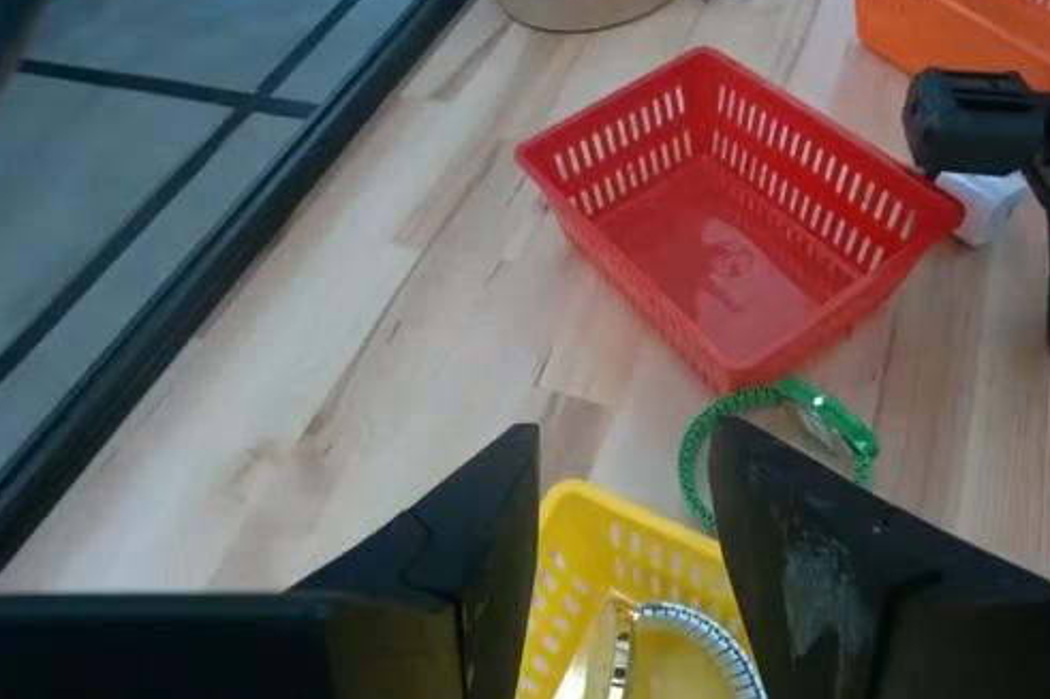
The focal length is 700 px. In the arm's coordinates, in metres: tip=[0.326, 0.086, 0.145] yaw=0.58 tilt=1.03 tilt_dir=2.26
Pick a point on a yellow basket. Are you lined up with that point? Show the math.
Yellow basket: at (614, 552)
Where the gripper would land if it went straight down: (686, 667)
Gap right in the picture: about -0.018 m
Gap up in the picture: about 0.029 m
Picture right, in the arm's axes = (cos(yaw), sin(yaw)) = (cos(0.58), sin(0.58)) = (0.836, 0.548)
Picture up, in the arm's axes = (-sin(yaw), cos(yaw)) = (-0.548, 0.836)
Move = gap right * picture right + gap up * picture up = -0.018 * (0.836, 0.548) + 0.029 * (-0.548, 0.836) = (-0.031, 0.014) m
New position = tip + move = (0.326, 0.086) + (-0.031, 0.014) = (0.295, 0.100) m
Distance to move = sqrt((-0.031)^2 + 0.014^2) = 0.034 m
Lined up (within 0.02 m)? 0.034 >= 0.02, so no
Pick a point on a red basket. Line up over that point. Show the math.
Red basket: at (751, 223)
Where the gripper would land if it went straight down: (686, 667)
Gap right in the picture: about 0.051 m
Gap up in the picture: about 0.195 m
Picture right, in the arm's axes = (cos(yaw), sin(yaw)) = (cos(0.58), sin(0.58)) = (0.836, 0.548)
Picture up, in the arm's axes = (-sin(yaw), cos(yaw)) = (-0.548, 0.836)
Move = gap right * picture right + gap up * picture up = 0.051 * (0.836, 0.548) + 0.195 * (-0.548, 0.836) = (-0.064, 0.191) m
New position = tip + move = (0.326, 0.086) + (-0.064, 0.191) = (0.262, 0.277) m
Distance to move = sqrt((-0.064)^2 + 0.191^2) = 0.201 m
Already lined up (within 0.02 m)? 0.201 >= 0.02, so no
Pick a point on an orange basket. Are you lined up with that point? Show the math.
Orange basket: at (1038, 7)
Where the gripper would land if it went straight down: (686, 667)
Gap right in the picture: about 0.230 m
Gap up in the picture: about 0.327 m
Picture right, in the arm's axes = (cos(yaw), sin(yaw)) = (cos(0.58), sin(0.58)) = (0.836, 0.548)
Picture up, in the arm's axes = (-sin(yaw), cos(yaw)) = (-0.548, 0.836)
Move = gap right * picture right + gap up * picture up = 0.230 * (0.836, 0.548) + 0.327 * (-0.548, 0.836) = (0.013, 0.399) m
New position = tip + move = (0.326, 0.086) + (0.013, 0.399) = (0.339, 0.485) m
Distance to move = sqrt(0.013^2 + 0.399^2) = 0.399 m
Lined up (within 0.02 m)? 0.399 >= 0.02, so no
